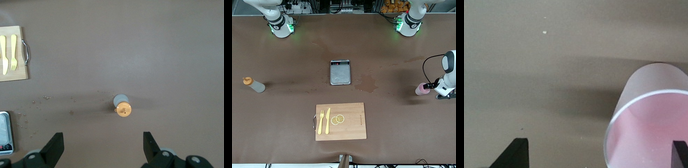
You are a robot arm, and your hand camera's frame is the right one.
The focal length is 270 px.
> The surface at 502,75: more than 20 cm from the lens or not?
Yep
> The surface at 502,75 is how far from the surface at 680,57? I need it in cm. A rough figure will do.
16 cm
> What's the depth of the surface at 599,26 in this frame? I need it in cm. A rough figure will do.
22 cm
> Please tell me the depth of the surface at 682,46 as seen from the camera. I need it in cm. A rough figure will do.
21 cm
